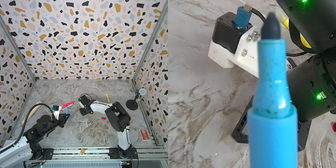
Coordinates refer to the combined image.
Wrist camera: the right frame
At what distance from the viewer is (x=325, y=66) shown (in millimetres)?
199

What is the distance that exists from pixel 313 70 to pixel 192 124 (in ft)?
0.563

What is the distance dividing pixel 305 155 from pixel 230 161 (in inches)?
4.53

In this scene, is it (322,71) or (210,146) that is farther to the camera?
(210,146)

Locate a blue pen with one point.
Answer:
[272,138]

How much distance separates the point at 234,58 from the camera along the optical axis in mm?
244

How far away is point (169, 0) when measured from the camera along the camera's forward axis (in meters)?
0.428

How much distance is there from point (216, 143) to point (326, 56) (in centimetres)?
17.6

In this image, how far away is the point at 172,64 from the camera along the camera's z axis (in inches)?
13.53

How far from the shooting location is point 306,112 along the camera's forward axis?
22.3 cm

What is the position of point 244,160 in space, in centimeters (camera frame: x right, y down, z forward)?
(-0.7, 9.3, 29.0)

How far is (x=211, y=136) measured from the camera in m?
0.295

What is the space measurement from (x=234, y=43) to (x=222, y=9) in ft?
0.857

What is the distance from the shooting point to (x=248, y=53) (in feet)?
0.805

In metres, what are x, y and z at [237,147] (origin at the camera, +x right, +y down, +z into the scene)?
(-0.018, 0.079, 0.298)

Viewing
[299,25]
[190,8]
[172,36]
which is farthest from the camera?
[190,8]

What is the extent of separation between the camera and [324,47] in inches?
7.05

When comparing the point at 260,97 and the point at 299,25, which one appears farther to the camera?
the point at 299,25
